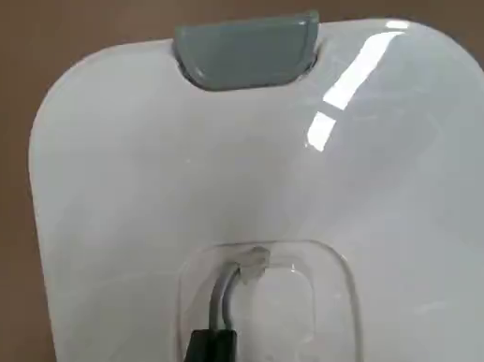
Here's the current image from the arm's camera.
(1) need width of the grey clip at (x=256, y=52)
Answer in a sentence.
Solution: A grasp on the grey clip at (x=256, y=52) requires a jaw opening of about 0.027 m.
